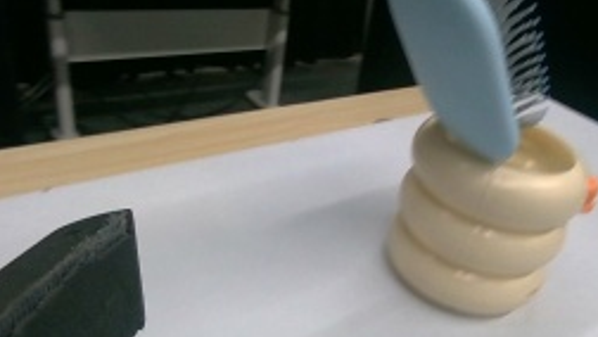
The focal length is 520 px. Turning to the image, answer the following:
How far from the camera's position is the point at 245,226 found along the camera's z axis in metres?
0.34

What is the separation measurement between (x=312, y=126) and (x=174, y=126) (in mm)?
135

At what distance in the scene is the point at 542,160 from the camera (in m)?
0.30

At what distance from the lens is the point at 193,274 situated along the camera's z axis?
0.30m

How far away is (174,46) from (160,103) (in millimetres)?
283

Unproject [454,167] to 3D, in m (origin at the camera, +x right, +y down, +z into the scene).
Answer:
(0.082, -0.001, 0.265)

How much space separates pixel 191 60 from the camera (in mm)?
2179

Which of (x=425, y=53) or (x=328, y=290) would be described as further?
(x=328, y=290)

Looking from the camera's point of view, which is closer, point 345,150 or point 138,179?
point 138,179

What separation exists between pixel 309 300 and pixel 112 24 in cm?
148.9

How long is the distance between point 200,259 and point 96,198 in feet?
0.29

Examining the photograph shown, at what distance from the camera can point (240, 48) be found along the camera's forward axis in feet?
6.12

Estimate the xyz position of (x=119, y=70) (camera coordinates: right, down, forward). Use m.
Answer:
(-0.657, -0.362, 1.997)

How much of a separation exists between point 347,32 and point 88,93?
1.23 meters

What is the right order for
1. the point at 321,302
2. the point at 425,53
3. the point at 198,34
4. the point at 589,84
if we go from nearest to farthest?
the point at 425,53 → the point at 321,302 → the point at 589,84 → the point at 198,34

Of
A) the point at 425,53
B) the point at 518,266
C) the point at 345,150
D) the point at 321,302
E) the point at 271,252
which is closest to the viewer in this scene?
the point at 425,53

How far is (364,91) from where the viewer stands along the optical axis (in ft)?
5.94

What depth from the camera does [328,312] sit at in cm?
28.9

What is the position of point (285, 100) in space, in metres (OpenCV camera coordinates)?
(-0.047, -0.272, 2.127)

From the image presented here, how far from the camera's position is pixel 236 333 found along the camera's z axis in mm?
269

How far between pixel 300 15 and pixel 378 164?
2033 millimetres

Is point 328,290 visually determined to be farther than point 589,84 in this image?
No

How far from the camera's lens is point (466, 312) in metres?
0.29
